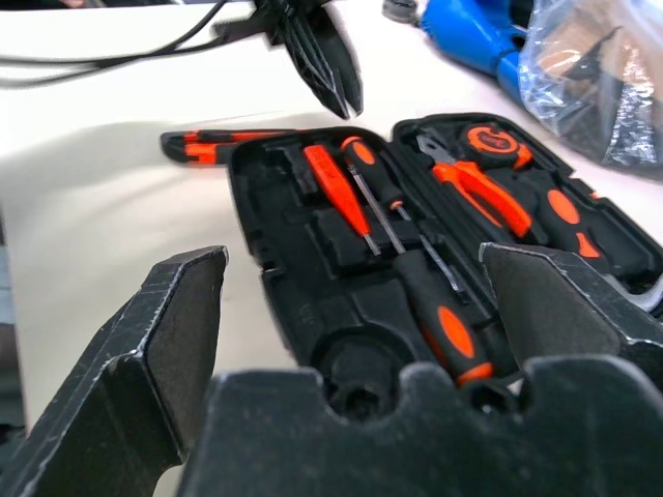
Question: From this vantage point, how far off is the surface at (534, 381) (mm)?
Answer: 51

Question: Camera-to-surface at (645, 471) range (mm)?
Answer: 41

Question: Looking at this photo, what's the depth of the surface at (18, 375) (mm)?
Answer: 209

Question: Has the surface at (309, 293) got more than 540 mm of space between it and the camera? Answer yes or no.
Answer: No

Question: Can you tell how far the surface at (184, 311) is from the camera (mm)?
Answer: 71

